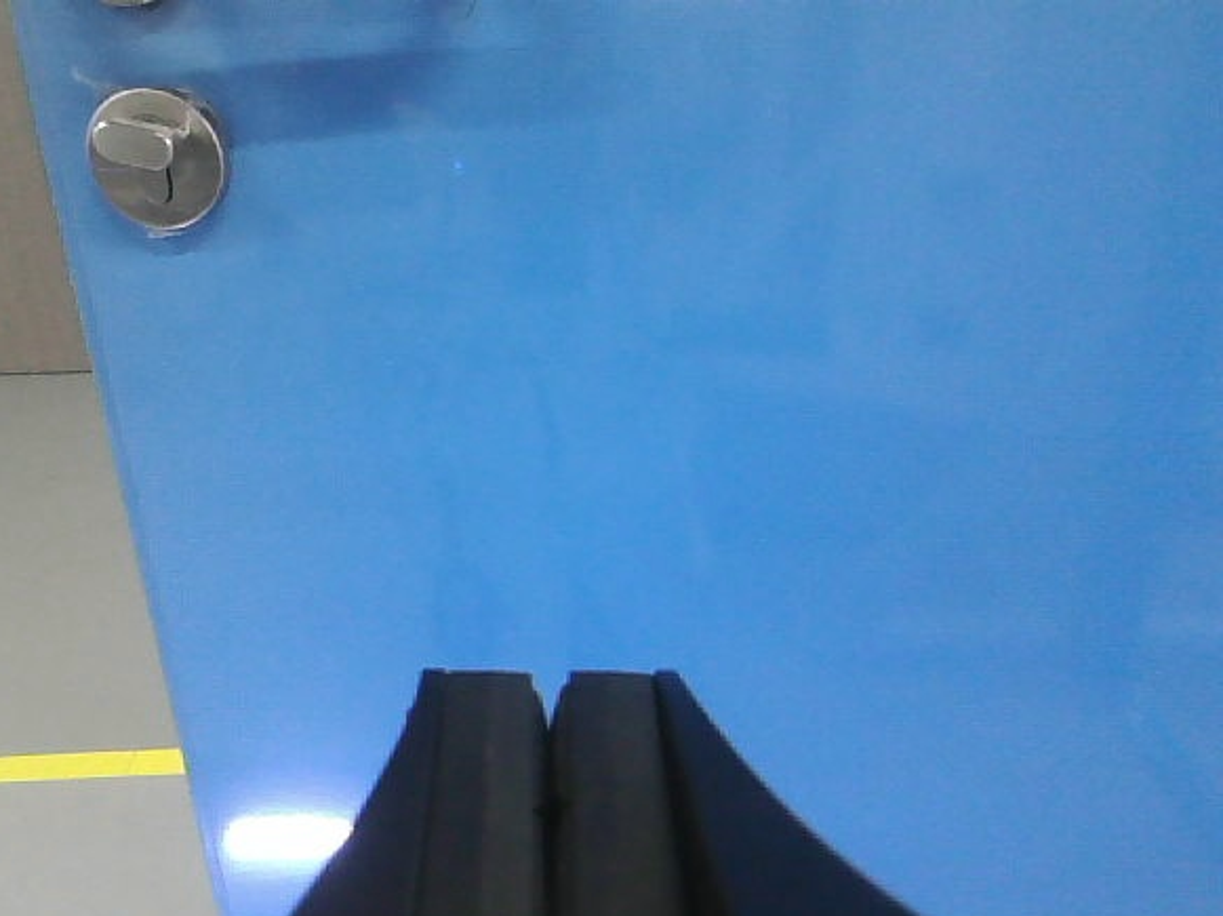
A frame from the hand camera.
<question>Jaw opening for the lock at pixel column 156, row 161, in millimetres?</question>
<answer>49 mm</answer>
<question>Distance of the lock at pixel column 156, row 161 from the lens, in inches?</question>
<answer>15.3 in</answer>
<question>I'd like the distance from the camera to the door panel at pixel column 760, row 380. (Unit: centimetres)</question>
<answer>43.6 cm</answer>
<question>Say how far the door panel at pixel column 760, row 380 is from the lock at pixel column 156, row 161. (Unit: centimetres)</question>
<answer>25.1 cm</answer>
